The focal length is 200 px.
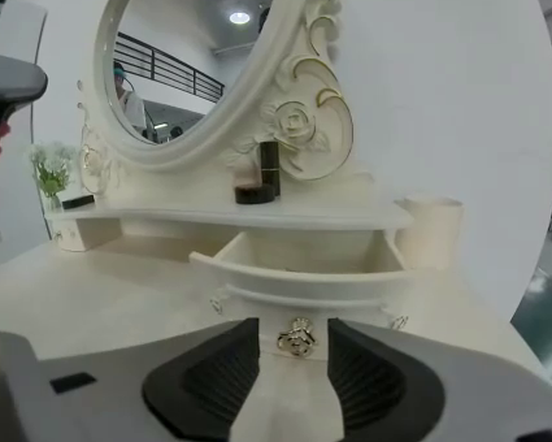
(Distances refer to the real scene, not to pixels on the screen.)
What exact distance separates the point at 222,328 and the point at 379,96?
32.9cm

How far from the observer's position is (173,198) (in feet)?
1.192

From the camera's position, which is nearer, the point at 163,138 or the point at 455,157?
the point at 455,157

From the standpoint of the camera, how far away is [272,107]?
10.50 inches

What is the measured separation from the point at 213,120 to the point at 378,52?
0.272 m

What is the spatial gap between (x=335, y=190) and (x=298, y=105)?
133 mm

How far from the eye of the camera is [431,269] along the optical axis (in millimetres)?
195

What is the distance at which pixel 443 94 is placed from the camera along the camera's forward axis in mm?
214

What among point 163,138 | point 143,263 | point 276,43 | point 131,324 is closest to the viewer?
point 131,324

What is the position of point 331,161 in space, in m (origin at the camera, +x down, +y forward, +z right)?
(-0.085, 0.267, 0.079)

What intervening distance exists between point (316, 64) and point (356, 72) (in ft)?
0.196

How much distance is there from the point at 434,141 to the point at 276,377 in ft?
1.199

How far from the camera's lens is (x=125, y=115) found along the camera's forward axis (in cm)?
35.8

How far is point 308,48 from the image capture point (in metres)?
0.227

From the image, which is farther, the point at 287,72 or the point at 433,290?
the point at 287,72

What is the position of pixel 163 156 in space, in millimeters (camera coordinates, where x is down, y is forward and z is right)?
(-117, 326, -207)

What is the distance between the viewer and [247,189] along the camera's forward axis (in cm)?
23.0

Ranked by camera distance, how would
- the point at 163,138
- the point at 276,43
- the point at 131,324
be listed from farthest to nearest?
1. the point at 163,138
2. the point at 276,43
3. the point at 131,324

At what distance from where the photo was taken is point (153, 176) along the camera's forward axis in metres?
0.359

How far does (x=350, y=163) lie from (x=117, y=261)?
16.50 inches

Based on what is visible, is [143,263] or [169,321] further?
[143,263]

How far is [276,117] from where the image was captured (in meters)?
0.264

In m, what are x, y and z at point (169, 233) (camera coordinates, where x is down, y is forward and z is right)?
(0.024, 0.375, -0.217)
